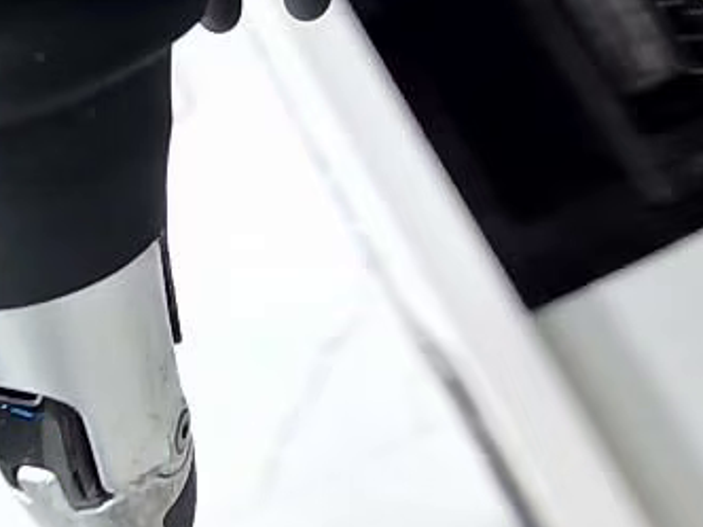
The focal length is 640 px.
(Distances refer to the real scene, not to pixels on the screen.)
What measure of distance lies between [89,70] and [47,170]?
10 millimetres

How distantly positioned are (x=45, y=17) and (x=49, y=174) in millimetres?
14

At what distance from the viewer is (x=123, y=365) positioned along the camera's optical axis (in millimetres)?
70

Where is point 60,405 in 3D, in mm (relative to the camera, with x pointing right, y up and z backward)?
(-32, -16, -68)

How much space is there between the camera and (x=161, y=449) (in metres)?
0.080

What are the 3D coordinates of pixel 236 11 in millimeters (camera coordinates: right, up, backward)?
(-33, 74, -177)

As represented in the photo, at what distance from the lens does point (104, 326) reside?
0.217 feet

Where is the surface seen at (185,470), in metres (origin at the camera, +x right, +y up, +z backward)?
(-0.022, -0.027, -0.085)

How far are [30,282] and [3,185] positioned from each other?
1.2 cm

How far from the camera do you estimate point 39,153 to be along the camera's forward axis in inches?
2.02

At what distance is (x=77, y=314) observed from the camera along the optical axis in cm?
6.3

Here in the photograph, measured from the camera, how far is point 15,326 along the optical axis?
6.1cm

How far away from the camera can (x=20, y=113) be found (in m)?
0.047

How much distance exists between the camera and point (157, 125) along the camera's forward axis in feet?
0.201

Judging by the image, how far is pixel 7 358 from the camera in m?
0.063
